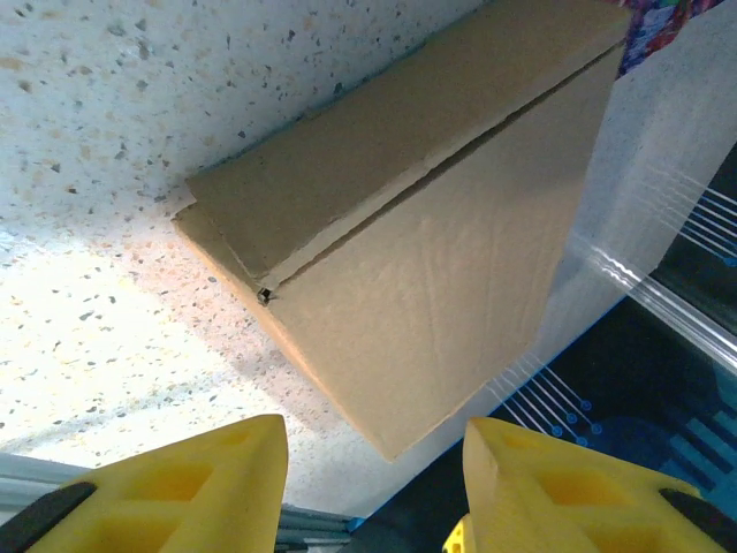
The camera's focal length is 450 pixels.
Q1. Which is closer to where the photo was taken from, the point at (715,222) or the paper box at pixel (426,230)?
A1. the paper box at pixel (426,230)

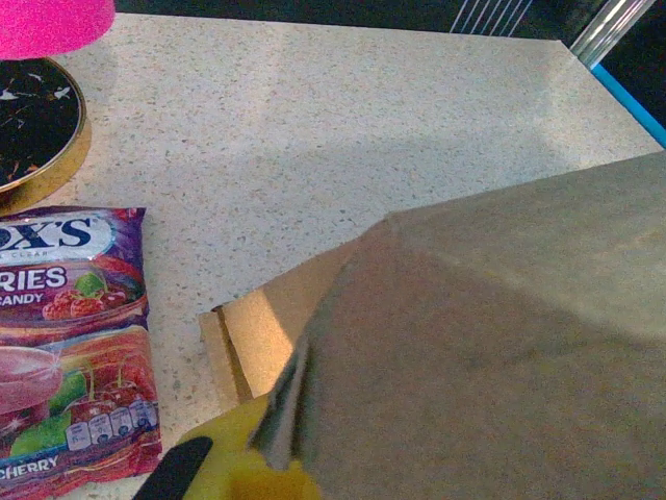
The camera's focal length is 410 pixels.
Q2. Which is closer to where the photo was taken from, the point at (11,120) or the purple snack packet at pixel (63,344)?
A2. the purple snack packet at pixel (63,344)

